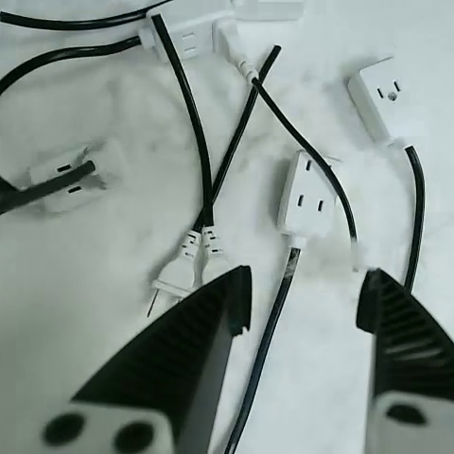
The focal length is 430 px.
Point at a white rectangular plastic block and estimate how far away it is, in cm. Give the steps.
Pixel: (377, 90)
Edge pixels: (367, 68), (400, 136)
Span in the image = √((400 - 367)² + (136 - 68)²) = 76 px
Real span ≈ 4.7 cm
Distance from the camera = focal length · real span / span in the image = 430 · 4.7 / 76 = 26.6 cm
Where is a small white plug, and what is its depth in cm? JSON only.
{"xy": [175, 279], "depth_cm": 24.3}
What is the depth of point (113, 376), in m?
0.087
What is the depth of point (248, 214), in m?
0.260
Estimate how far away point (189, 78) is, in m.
0.272
